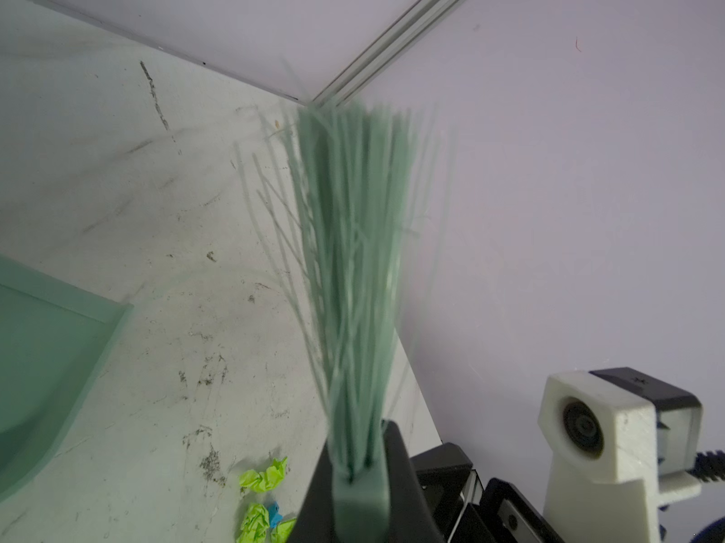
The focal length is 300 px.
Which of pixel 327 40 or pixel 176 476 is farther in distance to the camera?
pixel 327 40

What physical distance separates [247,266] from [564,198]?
449 millimetres

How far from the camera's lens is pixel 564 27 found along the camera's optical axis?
0.408 metres

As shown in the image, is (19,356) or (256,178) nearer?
(19,356)

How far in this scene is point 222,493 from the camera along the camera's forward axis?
0.246m

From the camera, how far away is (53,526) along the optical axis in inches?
6.86

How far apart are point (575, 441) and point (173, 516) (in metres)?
0.256

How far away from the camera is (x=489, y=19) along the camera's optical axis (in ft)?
1.465

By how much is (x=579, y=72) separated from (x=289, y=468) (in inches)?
22.70

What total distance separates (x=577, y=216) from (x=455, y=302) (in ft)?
0.743

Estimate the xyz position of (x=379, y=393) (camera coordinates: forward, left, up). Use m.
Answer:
(0.068, -0.004, -0.025)

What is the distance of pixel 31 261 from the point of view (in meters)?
0.200

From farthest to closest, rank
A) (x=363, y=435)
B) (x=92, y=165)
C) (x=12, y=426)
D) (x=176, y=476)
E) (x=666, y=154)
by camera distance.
1. (x=666, y=154)
2. (x=92, y=165)
3. (x=176, y=476)
4. (x=12, y=426)
5. (x=363, y=435)

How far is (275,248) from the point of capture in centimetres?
37.4

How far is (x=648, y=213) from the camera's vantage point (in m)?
0.404

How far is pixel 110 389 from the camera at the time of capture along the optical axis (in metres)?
0.212

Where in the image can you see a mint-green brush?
(352, 263)

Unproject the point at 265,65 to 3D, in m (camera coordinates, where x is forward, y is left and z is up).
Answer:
(0.458, 0.146, 0.290)
